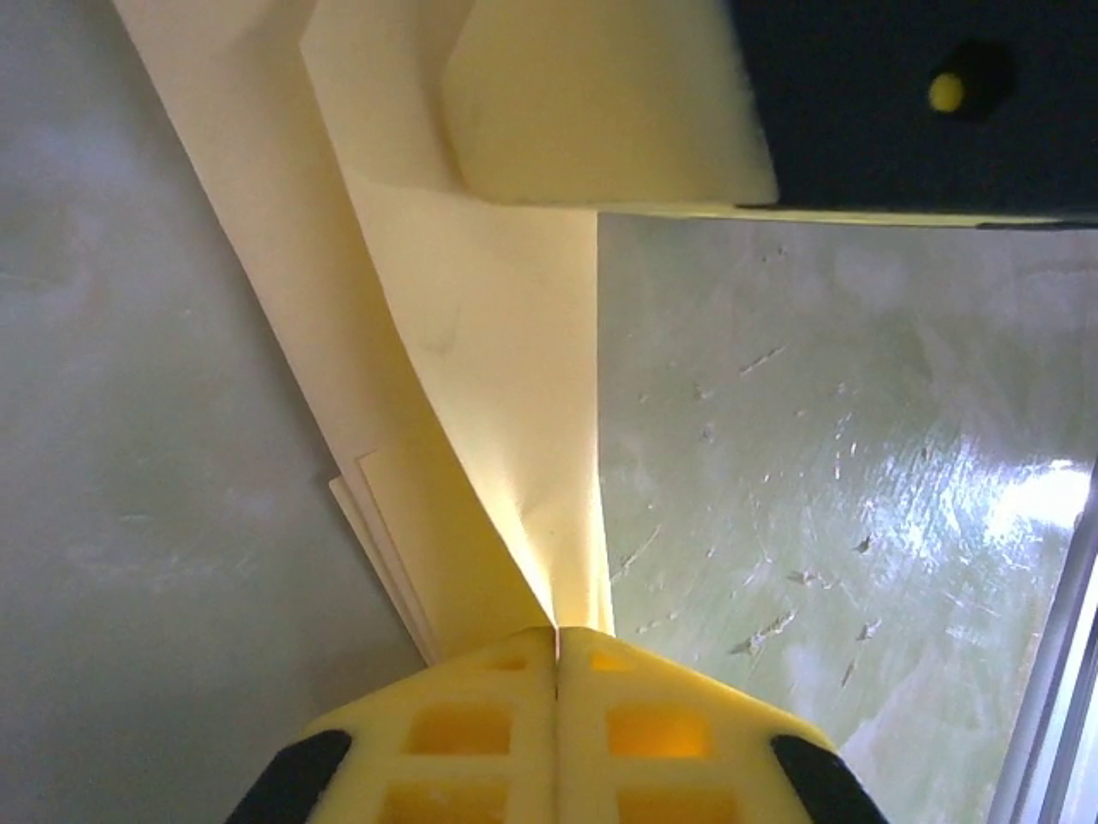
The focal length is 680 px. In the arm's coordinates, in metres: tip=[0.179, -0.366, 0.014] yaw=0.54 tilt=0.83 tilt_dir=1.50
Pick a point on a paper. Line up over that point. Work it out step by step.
Paper: at (498, 344)
Where the gripper would land: (556, 622)
Gap right in the image ≈ -0.012 m
Gap up in the image ≈ 0.037 m
Image right, in the arm's axes = (cos(yaw), sin(yaw)) = (cos(0.54), sin(0.54)) = (0.858, 0.514)
Image up, in the arm's axes = (-sin(yaw), cos(yaw)) = (-0.514, 0.858)
Move = gap right × image right + gap up × image up = -0.012 × (0.858, 0.514) + 0.037 × (-0.514, 0.858) = (-0.029, 0.026) m
New position = tip + move = (0.179, -0.366) + (-0.029, 0.026) = (0.150, -0.340) m
Length of the move = √((-0.029)² + 0.026²) = 0.039 m
Lined up to begin with (within 0.02 m)? 0.039 ≥ 0.02, so no
